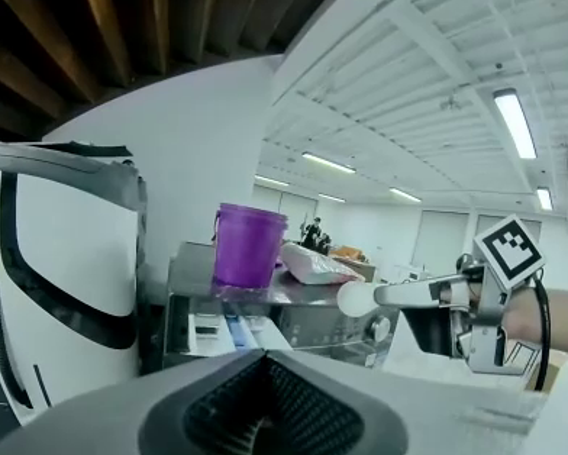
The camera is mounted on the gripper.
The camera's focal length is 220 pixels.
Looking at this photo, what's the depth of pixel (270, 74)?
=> Maybe 1.79 metres.
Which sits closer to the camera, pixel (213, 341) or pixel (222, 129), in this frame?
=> Pixel (213, 341) sits closer.
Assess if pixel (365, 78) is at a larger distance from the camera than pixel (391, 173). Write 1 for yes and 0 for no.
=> 0
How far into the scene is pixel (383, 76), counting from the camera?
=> I'd estimate 1.84 metres.
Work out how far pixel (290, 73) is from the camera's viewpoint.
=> I'd say 1.80 metres.
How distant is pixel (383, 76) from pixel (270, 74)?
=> Straight line: 1.09 metres.
